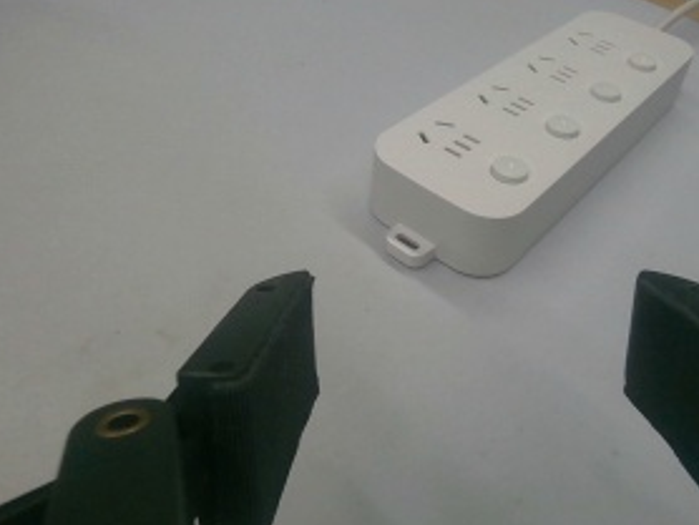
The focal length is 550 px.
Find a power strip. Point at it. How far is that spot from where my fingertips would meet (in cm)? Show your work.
Where the fingertips would meet: pixel (454, 305), depth ≈ 11.2 cm
Power strip: pixel (499, 154), depth ≈ 21.4 cm
Forward = object depth − fingertip depth = 21.4 − 11.2 = 10.2 cm
Right of the fingertips ≈ 2.5 cm
Down from the fingertips ≈ -5.3 cm
Total distance = √(forward² + right² + down²) = √(10.2² + 2.5² + (-5.3)²) = 11.8 cm
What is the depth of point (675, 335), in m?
0.09
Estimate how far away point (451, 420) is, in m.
0.17
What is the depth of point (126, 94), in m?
0.28
